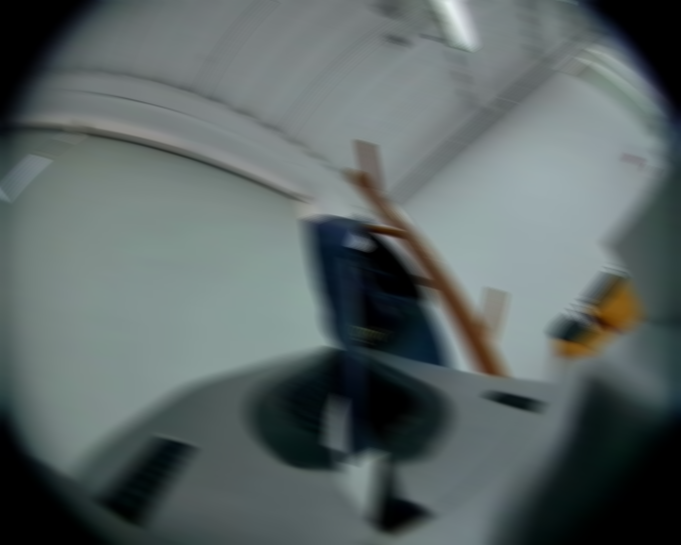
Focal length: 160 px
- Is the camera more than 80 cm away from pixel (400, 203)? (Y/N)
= Y
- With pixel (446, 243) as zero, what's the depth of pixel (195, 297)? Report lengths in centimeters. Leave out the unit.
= -96.1
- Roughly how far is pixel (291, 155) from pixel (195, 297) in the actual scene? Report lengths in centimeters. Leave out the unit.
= 103.3
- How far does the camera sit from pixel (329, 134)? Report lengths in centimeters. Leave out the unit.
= 100.2
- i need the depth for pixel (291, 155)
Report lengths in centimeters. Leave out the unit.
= 92.4
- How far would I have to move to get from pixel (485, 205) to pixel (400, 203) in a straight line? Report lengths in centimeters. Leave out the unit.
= 87.0
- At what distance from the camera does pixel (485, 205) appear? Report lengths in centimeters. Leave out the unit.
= 111.2
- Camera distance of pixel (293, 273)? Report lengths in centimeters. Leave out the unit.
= 71.9
